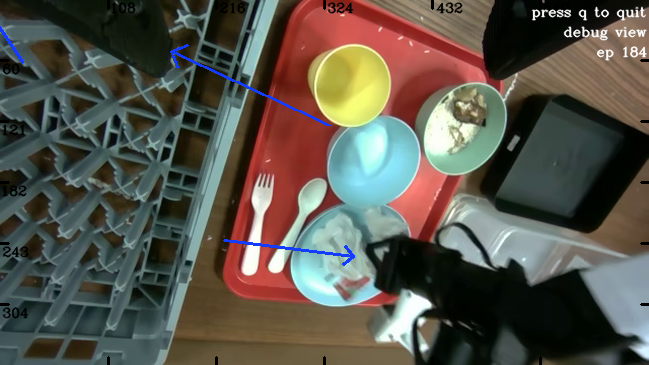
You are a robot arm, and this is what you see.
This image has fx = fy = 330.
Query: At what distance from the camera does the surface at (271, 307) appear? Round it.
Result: Close to 51 cm.
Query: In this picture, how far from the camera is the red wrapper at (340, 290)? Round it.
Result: Around 50 cm.
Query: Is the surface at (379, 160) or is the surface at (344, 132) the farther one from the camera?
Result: The surface at (379, 160) is more distant.
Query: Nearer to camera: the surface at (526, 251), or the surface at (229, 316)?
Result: The surface at (229, 316) is the nearer one.
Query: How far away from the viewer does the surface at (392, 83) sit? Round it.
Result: Close to 41 cm.
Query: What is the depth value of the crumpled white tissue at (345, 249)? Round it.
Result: Around 46 cm.
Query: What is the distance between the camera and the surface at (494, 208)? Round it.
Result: 51 cm, roughly.
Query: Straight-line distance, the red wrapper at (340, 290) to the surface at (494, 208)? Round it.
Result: roughly 27 cm
